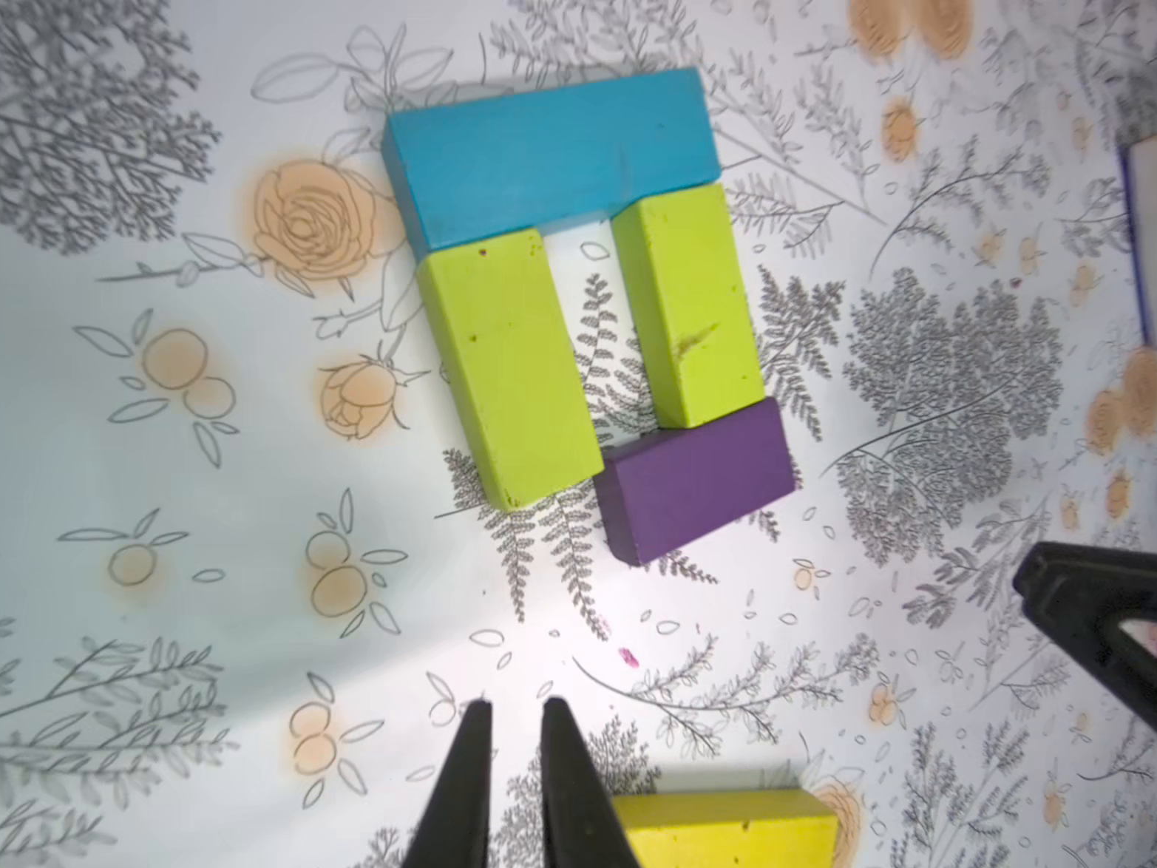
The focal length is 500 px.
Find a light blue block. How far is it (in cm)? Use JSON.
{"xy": [504, 164], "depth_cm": 11.9}
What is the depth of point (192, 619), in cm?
11.0
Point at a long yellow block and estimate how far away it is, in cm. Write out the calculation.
Position in the image: (484, 285)
Opposite edges: (452, 387), (573, 352)
Size in the image = sqrt((573 - 452)**2 + (387 - 352)**2) = 126 px
Physical size ~ 3.1 cm
Depth = focal length * physical size / size in the image = 500 * 3.1 / 126 = 12.3 cm
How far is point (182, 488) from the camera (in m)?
0.109
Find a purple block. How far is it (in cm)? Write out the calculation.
Position in the image: (682, 482)
Opposite edges: (674, 430), (716, 528)
Size in the image = sqrt((716 - 674)**2 + (528 - 430)**2) = 107 px
Physical size ~ 3.0 cm
Depth = focal length * physical size / size in the image = 500 * 3.0 / 107 = 14.0 cm
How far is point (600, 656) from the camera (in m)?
0.148
